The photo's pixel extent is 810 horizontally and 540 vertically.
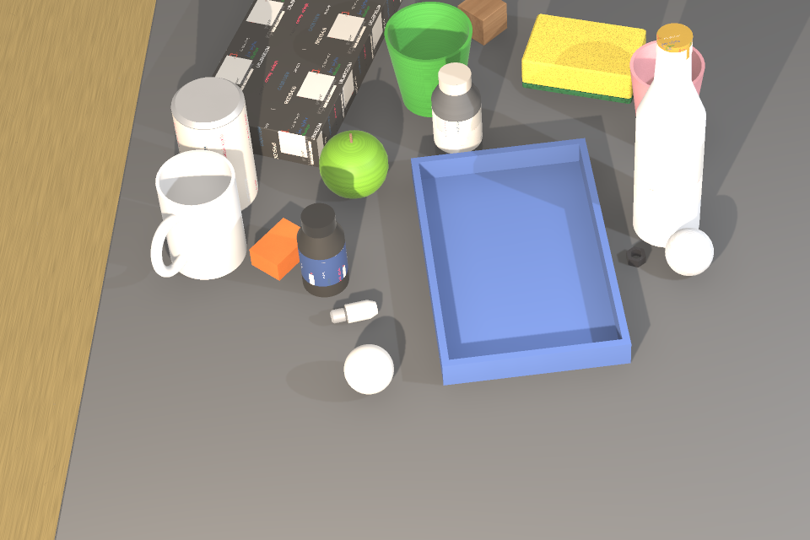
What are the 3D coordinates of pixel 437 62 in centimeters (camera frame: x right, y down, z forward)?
(3.0, -19.1, 206.4)

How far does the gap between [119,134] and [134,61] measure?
0.534ft

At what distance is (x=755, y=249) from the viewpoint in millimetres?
2001

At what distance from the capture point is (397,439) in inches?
74.18

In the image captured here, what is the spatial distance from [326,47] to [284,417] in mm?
418

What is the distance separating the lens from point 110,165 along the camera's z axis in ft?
11.125

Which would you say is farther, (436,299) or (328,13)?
(328,13)

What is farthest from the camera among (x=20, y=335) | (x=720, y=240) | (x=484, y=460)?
(x=20, y=335)

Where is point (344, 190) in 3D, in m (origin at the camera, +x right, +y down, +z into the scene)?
(-0.055, -0.073, 2.039)

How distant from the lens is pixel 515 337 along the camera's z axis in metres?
1.945

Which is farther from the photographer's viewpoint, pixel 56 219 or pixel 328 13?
pixel 56 219

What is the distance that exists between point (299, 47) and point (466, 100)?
202 millimetres

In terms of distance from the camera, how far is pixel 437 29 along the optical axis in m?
2.131

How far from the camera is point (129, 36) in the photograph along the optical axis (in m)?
3.578

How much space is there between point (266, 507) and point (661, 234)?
43.9 centimetres

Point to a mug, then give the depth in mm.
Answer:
(198,217), 1951 mm

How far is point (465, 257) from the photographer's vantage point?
79.12 inches

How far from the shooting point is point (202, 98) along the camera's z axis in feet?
6.539

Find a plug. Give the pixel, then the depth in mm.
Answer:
(354,312), 1959 mm
